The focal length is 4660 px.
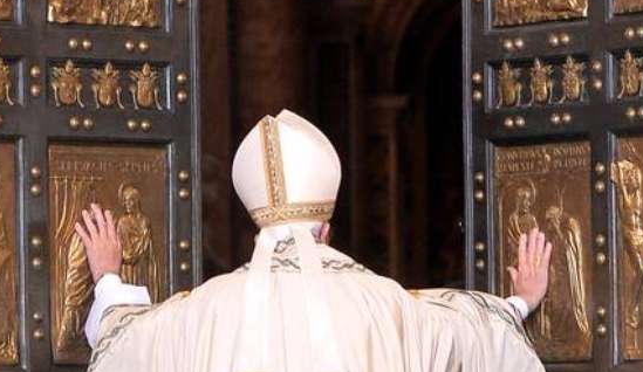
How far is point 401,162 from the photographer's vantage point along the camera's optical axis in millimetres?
38753

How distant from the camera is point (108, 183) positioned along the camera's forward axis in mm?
14435

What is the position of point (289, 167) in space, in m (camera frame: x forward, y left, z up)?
(12.91, 0.09, 0.05)

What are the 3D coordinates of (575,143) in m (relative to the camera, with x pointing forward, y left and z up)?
(14.30, -0.78, 0.13)

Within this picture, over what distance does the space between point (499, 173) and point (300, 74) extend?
1011cm

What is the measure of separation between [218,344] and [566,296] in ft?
5.82

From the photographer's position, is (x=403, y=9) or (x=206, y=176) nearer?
(x=206, y=176)

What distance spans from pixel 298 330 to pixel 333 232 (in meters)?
19.0

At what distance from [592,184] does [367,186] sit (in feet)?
70.5

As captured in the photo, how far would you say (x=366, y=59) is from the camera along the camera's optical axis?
3597cm

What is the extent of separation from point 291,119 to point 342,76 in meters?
20.0

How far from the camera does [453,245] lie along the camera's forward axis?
4075 cm

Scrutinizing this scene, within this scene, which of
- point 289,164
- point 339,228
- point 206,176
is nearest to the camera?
point 289,164

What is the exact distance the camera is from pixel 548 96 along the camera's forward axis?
1439 centimetres

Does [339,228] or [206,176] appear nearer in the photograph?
[206,176]

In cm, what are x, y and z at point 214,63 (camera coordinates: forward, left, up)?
(2220, 51, 58)

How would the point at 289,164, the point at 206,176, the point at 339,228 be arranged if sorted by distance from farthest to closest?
the point at 339,228, the point at 206,176, the point at 289,164

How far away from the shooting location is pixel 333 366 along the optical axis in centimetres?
1259

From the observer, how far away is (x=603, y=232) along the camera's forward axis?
46.2 ft

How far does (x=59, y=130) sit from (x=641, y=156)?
1.79 m

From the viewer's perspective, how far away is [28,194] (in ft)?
46.5

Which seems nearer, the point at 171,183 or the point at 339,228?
the point at 171,183

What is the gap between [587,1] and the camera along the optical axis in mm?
14269
